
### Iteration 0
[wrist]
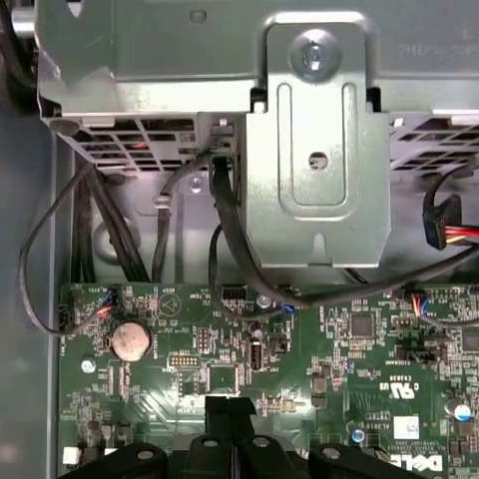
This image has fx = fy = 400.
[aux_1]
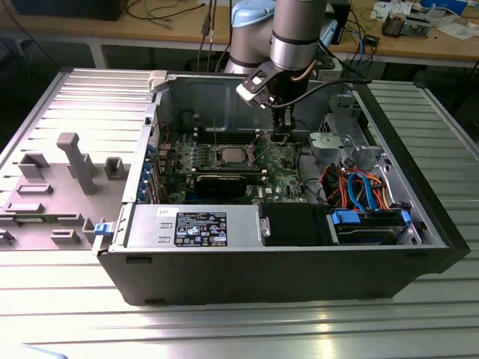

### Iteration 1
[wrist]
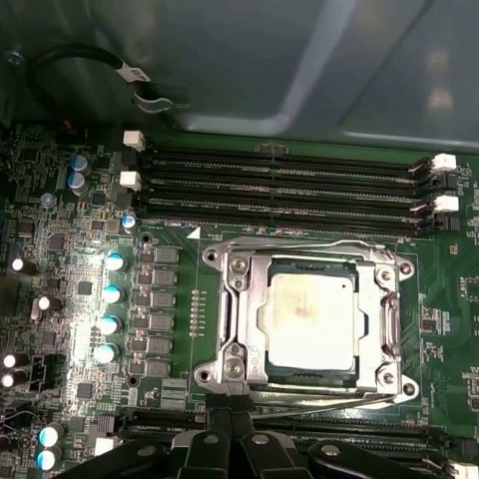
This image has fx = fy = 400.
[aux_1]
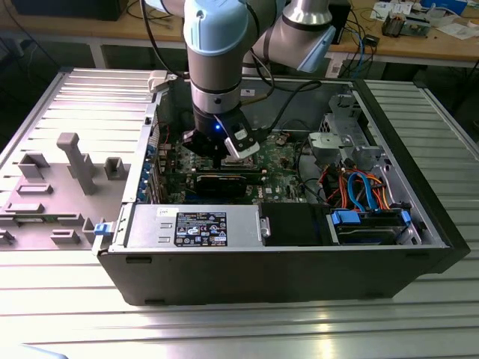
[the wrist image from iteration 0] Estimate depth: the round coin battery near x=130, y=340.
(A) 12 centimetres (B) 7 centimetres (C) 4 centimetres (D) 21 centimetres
D

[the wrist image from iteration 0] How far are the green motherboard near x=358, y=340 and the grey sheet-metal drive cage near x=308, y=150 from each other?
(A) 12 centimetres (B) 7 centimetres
A

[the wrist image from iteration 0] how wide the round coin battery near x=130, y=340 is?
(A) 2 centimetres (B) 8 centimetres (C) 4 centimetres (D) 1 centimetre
A

